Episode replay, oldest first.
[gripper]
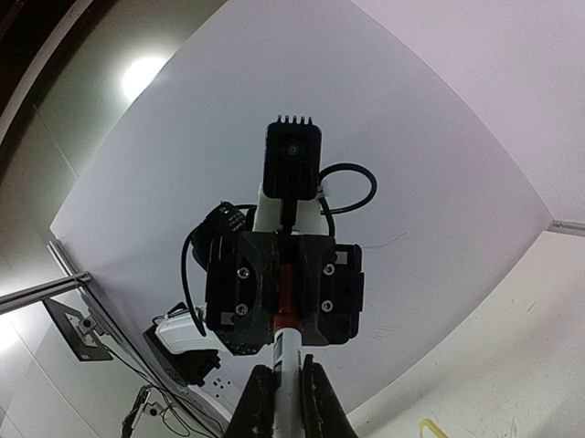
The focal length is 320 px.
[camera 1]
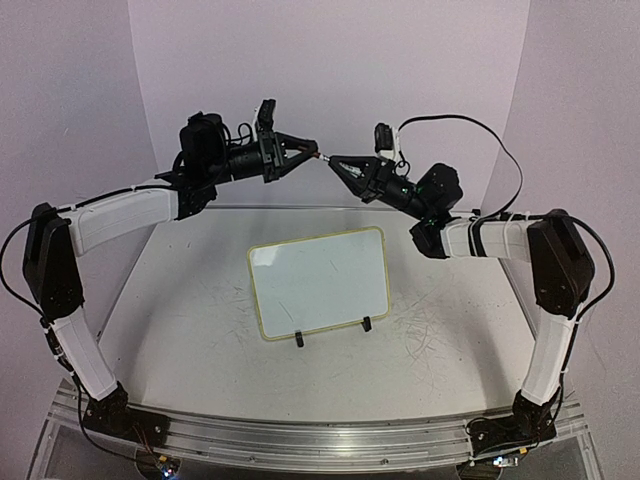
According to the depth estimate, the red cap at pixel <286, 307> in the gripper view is twelve centimetres from the camera.
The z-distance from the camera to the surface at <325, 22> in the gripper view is sixty-five centimetres.
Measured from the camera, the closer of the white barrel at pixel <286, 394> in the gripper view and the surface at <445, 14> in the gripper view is the white barrel at pixel <286, 394> in the gripper view.
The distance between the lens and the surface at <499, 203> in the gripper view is sixty-two centimetres.
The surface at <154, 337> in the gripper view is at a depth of forty-four centimetres.
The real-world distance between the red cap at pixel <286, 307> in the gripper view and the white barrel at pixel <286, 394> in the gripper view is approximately five centimetres.
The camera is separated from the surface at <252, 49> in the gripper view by sixty-seven centimetres.
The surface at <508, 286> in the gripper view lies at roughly fifty-six centimetres from the camera.
